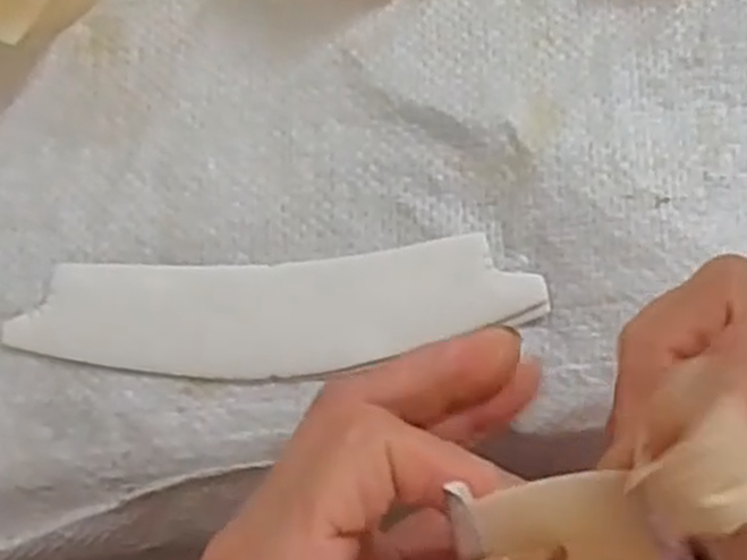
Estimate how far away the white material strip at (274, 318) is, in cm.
27.0
